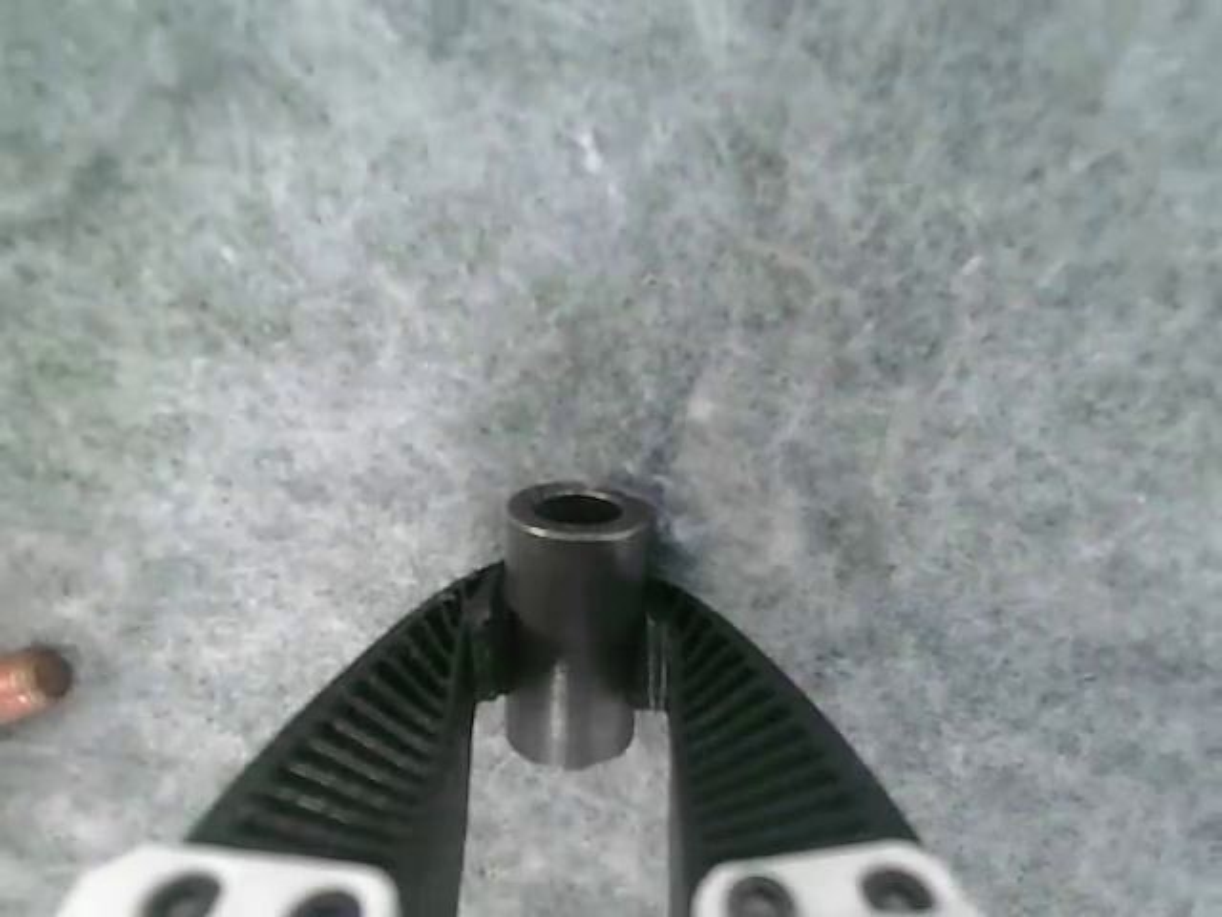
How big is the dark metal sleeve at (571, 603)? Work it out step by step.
Real size: about 3.7 cm
Edges: (556, 763), (583, 487)
Size in pixels = sqrt((583 - 556)^2 + (763 - 487)^2) = 277 px
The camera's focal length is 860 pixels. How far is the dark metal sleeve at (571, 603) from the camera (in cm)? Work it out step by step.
Depth = focal length * real size / size in pixels = 860 * 3.7 / 277 = 11.5 cm
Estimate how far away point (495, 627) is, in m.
0.11
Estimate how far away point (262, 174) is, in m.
0.11
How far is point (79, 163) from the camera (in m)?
0.11
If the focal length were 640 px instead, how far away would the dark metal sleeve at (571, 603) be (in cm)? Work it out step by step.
Depth = focal length * real size / size in pixels = 640 * 3.7 / 277 = 8.5 cm
